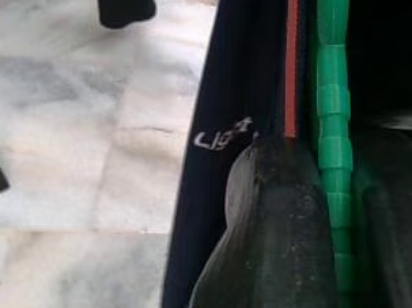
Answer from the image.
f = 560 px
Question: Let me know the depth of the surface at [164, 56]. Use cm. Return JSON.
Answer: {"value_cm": 108.8}

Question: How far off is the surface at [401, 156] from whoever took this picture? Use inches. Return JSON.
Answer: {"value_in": 2.9}

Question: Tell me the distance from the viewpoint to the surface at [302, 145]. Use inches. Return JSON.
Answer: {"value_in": 3.1}

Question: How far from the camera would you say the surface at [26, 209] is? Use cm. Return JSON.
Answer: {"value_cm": 92.2}

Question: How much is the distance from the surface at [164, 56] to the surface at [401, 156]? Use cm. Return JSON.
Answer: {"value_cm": 103.8}

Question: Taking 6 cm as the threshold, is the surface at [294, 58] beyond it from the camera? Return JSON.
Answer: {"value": true}

